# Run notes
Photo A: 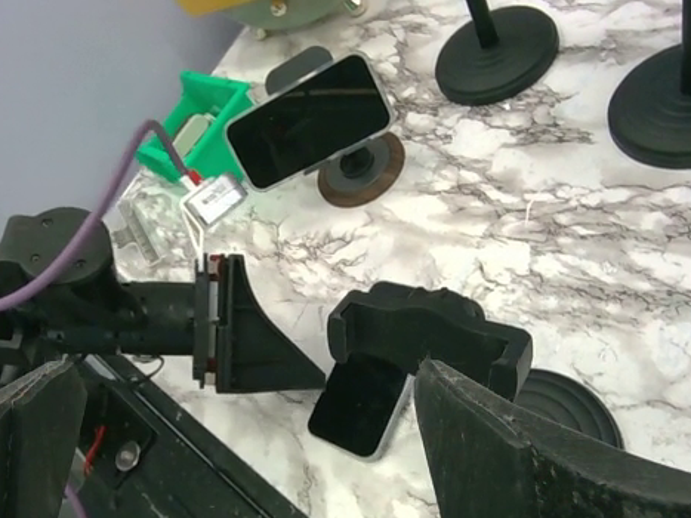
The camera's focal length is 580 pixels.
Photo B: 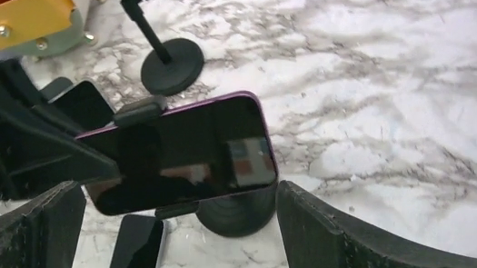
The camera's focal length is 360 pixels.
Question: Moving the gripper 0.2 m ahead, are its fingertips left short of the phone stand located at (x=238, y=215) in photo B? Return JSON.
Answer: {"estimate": false}

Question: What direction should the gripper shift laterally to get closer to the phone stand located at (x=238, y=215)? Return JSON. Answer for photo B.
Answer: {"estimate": "right"}

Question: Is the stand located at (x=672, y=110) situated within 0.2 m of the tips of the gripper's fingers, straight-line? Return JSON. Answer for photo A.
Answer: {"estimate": false}

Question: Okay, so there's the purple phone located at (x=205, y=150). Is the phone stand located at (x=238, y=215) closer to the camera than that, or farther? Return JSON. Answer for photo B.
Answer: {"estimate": "farther"}

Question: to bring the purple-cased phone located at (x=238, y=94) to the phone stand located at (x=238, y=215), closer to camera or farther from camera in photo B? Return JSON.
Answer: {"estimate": "farther"}

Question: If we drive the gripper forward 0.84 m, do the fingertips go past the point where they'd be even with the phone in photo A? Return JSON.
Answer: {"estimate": true}

